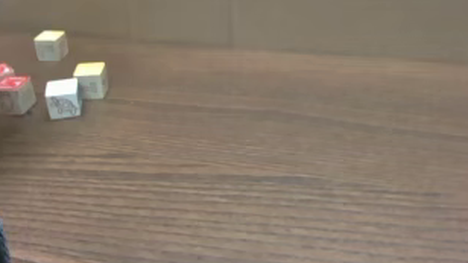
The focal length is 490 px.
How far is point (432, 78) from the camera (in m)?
0.560
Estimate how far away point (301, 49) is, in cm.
63.3
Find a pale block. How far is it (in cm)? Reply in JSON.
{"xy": [61, 95], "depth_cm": 48.7}
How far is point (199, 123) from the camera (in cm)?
48.4
